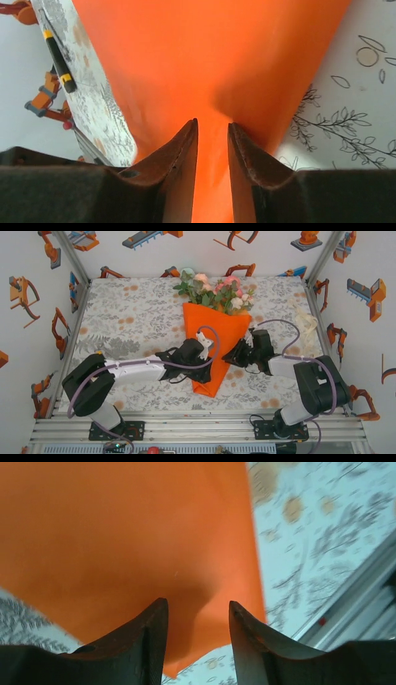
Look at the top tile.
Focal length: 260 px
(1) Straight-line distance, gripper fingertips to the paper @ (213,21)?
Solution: The straight-line distance between the gripper tips and the paper @ (213,21) is 5.8 cm.
